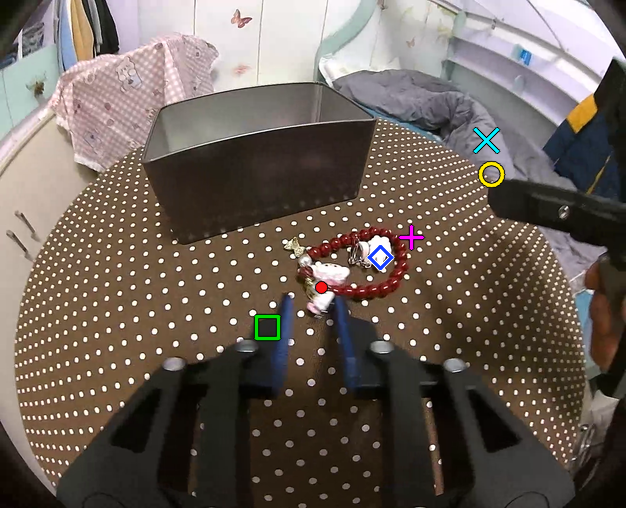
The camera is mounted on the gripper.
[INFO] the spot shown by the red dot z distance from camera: 13.0 cm
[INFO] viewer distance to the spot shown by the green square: 9.1 cm
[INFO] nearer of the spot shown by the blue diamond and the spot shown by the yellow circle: the spot shown by the blue diamond
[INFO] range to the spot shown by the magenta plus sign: 17.0 cm
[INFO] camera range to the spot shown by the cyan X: 62.8 cm
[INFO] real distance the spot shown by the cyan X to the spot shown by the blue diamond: 82.0 cm
